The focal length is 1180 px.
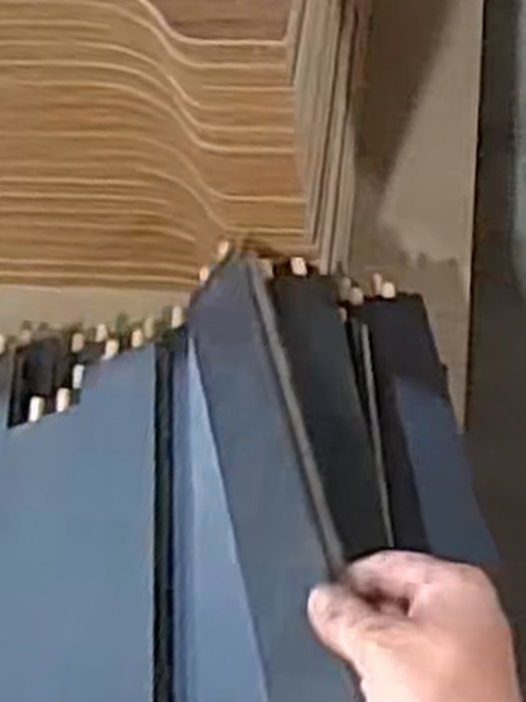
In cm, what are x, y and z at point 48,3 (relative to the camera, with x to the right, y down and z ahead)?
(-11.3, -18.4, 62.5)

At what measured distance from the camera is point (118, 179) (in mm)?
758

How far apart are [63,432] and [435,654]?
1.143ft

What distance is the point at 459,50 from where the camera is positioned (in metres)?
0.941

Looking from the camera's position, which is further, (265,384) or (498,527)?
(498,527)

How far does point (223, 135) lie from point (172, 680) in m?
0.277

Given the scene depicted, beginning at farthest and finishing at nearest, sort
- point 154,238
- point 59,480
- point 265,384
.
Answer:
point 154,238, point 59,480, point 265,384

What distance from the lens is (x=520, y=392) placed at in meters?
0.882

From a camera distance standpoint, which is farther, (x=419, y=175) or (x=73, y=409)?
(x=419, y=175)

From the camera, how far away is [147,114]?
2.289 feet

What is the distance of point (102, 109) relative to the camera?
0.706 metres

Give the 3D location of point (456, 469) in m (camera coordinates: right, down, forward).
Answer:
(0.110, 0.067, 0.675)

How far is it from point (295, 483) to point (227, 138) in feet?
0.611

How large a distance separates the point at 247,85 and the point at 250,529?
0.217m

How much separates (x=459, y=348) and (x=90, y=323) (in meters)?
0.257

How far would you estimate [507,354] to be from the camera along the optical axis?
89.0 cm

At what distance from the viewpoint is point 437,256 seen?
830 millimetres

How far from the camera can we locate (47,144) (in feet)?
2.454

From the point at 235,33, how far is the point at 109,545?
0.288 meters

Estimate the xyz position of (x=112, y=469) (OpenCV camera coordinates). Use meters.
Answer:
(-0.085, 0.066, 0.696)

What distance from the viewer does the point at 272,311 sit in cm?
64.3

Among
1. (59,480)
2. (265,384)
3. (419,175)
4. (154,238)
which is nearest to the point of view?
(265,384)

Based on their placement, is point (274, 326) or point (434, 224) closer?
point (274, 326)
